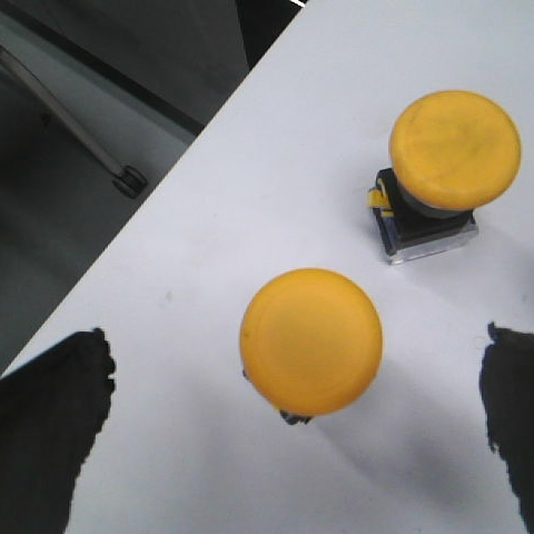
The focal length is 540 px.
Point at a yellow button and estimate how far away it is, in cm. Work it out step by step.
Location: (312, 330)
Opposite edges: (297, 271), (325, 413)
Span in the image = √((325 − 297)² + (413 − 271)²) = 145 px
Actual span ≈ 3.7 cm
Depth = focal length × actual span / span in the image = 540 × 3.7 / 145 = 13.8 cm
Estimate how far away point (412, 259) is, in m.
0.22
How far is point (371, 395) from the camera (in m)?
0.21
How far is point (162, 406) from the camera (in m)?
0.21
